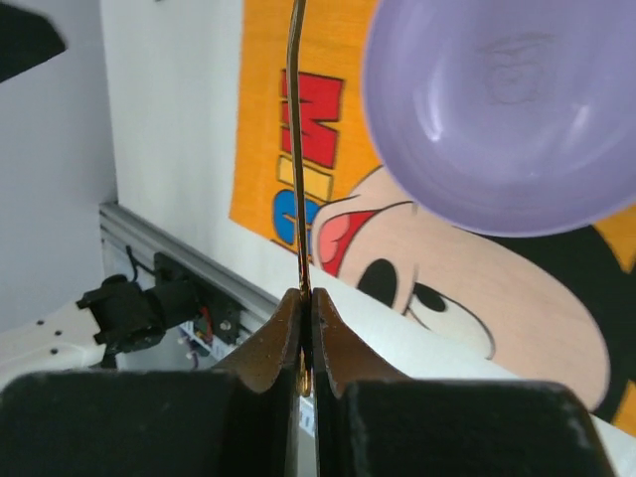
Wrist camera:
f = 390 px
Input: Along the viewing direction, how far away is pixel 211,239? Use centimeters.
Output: 51.1
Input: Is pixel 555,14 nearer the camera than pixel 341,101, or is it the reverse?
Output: pixel 555,14
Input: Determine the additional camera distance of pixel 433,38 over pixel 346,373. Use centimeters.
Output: 19.0
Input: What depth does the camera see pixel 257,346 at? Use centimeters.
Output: 9.0
